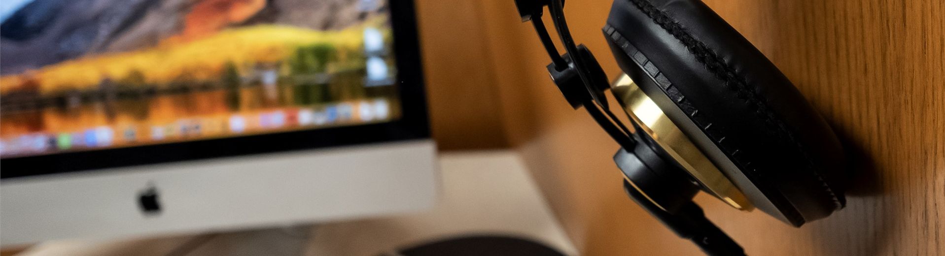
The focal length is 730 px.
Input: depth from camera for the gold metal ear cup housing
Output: 10.1 inches
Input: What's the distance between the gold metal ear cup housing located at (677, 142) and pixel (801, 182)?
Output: 1.7 inches
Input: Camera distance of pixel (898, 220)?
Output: 9.9 inches
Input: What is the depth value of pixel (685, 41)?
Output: 9.3 inches
